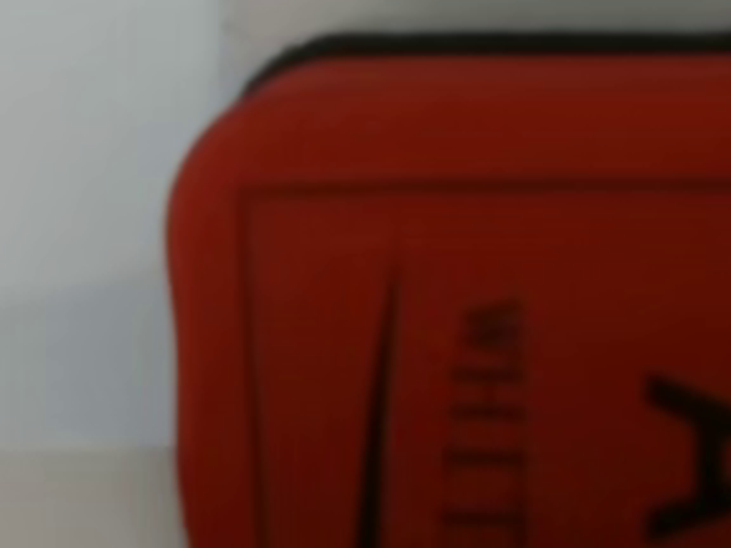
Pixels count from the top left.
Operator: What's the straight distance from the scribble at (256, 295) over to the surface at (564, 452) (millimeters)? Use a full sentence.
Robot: This photo doesn't show any scribble.
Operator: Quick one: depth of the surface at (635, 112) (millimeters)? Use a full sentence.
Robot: From the lens, the surface at (635, 112) is about 101 mm away.
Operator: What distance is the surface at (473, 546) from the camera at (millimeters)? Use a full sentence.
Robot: The depth of the surface at (473, 546) is 108 mm.
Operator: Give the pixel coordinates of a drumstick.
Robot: This image doesn't seem to have a drumstick in it.
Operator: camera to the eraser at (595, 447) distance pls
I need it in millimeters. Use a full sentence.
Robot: The photo places the eraser at (595, 447) at a depth of 106 mm.
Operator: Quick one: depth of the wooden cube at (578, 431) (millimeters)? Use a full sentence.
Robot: I don't see any wooden cube in this image.
